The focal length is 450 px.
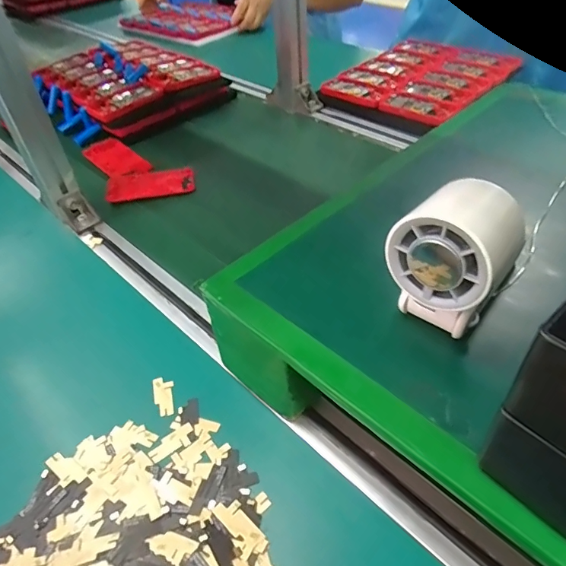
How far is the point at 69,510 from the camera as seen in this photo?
1.108ft

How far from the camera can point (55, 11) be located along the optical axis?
4.355ft

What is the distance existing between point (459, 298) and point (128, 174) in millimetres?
552

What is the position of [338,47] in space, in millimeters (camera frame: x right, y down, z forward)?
(164, -692, 1329)

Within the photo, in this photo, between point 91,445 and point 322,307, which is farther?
point 91,445

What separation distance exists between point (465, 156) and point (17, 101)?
0.467 metres

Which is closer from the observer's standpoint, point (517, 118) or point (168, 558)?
point (168, 558)

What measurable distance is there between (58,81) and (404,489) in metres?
0.849

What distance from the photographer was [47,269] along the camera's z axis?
71.2 centimetres

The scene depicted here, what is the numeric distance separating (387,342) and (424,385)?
4.0cm

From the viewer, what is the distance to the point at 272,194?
0.848 m

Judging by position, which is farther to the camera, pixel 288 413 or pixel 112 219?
pixel 112 219

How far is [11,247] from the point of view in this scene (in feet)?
2.039

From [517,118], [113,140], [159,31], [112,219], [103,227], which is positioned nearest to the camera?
[517,118]

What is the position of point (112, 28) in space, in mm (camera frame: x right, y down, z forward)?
(-541, -810, 1440)

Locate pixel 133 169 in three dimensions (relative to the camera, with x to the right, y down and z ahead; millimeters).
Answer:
(-223, -170, 674)

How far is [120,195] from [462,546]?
57.2cm

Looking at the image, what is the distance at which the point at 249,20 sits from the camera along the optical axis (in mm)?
1107

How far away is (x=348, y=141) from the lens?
898mm

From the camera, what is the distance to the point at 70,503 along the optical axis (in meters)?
0.342

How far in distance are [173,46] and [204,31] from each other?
86mm

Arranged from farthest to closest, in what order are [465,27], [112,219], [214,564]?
[465,27] > [112,219] > [214,564]

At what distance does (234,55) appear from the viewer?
116.1cm
